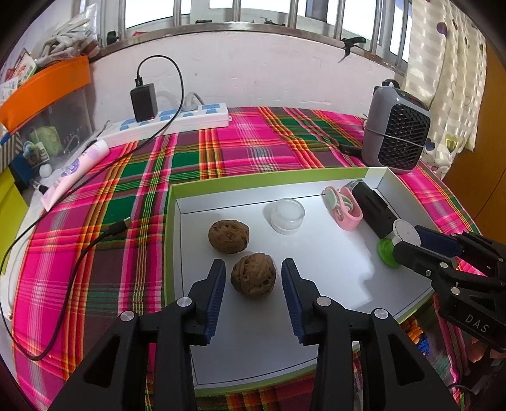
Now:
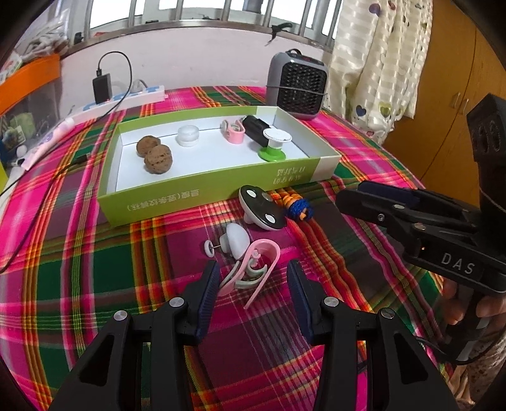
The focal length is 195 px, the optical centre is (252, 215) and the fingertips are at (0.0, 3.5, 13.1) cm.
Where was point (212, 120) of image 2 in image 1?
[313, 185]
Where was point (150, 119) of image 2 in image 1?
[223, 180]
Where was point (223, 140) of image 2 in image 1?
[330, 221]
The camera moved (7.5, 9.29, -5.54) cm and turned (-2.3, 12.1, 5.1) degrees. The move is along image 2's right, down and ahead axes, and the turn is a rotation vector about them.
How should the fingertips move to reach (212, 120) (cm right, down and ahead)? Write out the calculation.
Match in image 1: (313, 185)
Lens distortion: too large to triangulate
Depth by eye ≈ 24.7 cm
Right of the camera ≈ -5.6 cm
Down from the camera ≈ -13.3 cm
Offset = (right, down, depth) - fingertips = (-5.6, -13.3, 24.7) - (0.0, 3.5, 13.1) = (-5.6, -16.8, 11.6) cm
Between the fingers? no
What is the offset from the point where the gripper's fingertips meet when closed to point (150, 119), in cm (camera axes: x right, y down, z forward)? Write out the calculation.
Match in image 1: (223, 180)
Lens distortion: too large to triangulate
Depth by eye ≈ 20.4 cm
Right of the camera ≈ -13.2 cm
Down from the camera ≈ -12.3 cm
Offset = (right, down, depth) - fingertips = (-13.2, -12.3, 20.4) - (0.0, 3.5, 13.1) = (-13.2, -15.8, 7.3) cm
Between the fingers? no
